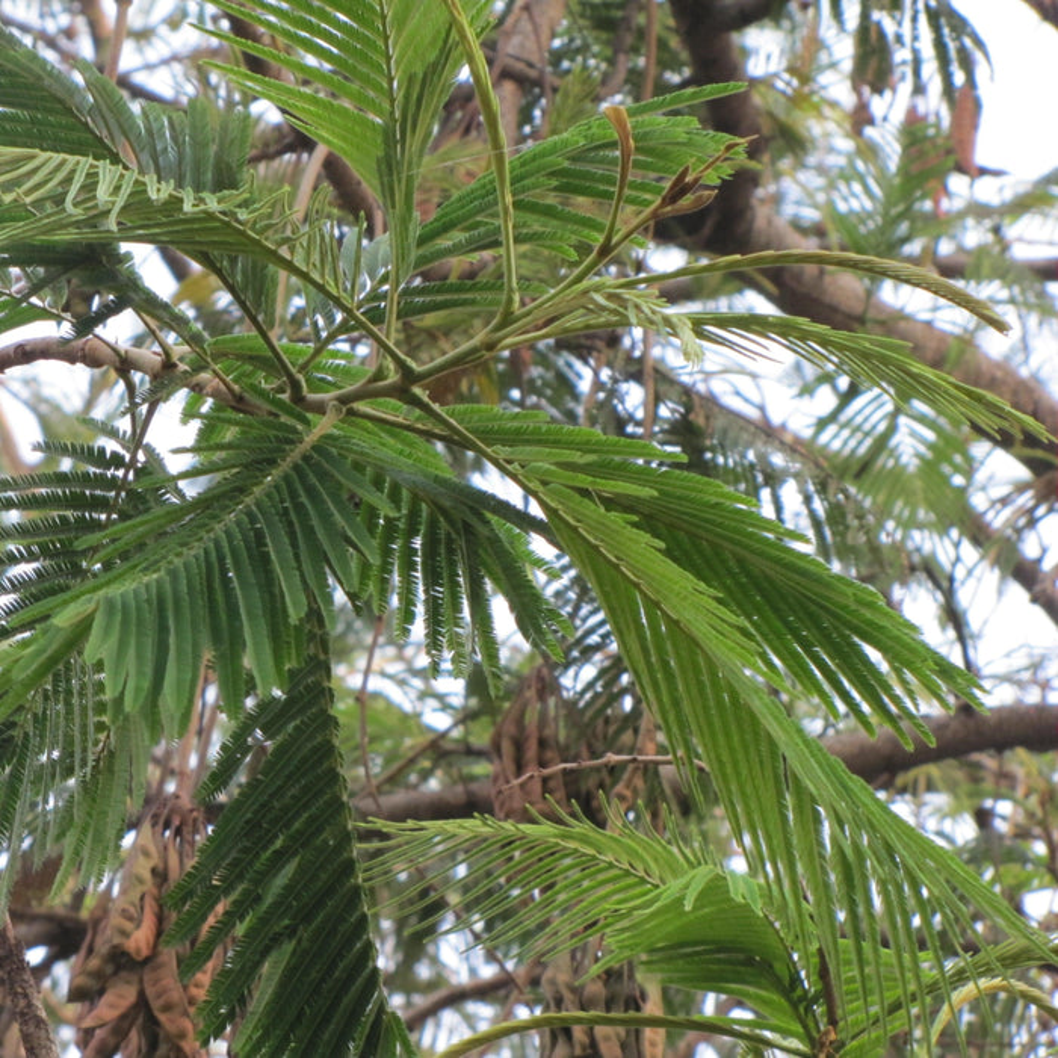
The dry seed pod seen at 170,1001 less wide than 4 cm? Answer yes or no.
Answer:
yes
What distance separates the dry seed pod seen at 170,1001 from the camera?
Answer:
about 117.9 cm
